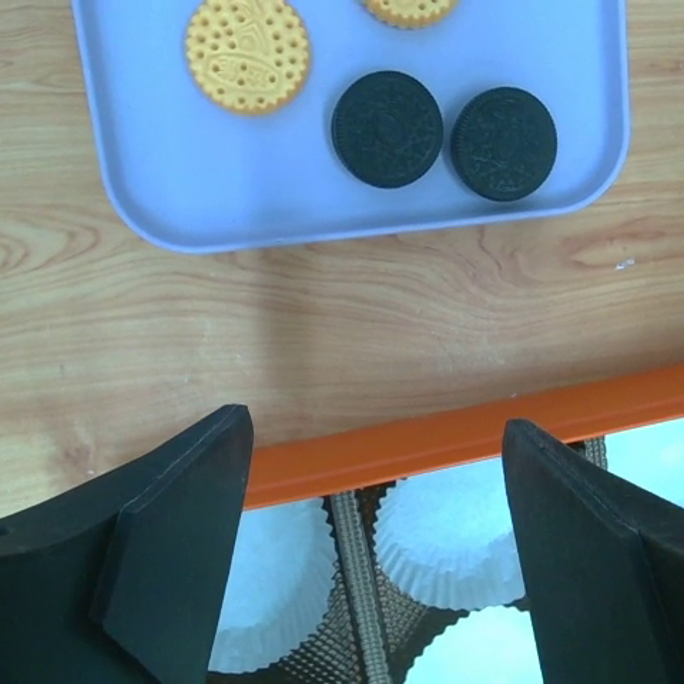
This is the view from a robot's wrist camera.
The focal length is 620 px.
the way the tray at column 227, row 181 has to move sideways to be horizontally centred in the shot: right.
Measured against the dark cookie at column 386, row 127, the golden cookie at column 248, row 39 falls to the left in the image.
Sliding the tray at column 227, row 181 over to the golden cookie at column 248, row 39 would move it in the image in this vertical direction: up.
